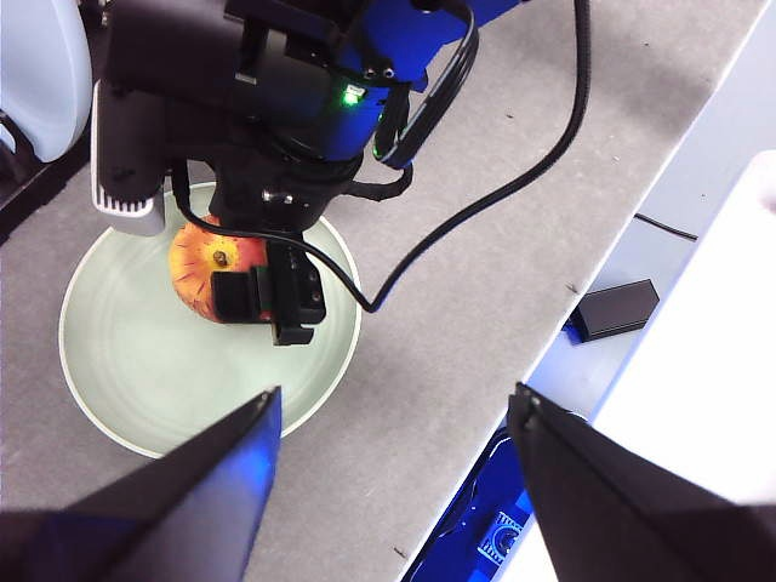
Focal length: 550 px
the plate at [133, 387] axial distance ahead of gripper (cm) = 22.2
forward reach from the jaw tips to the apple at [207, 257] (cm) = 21.2
required lateral move for the plate at [133, 387] = left
left/right shift for the apple at [207, 257] (cm; use signs: + is right) = -11.7
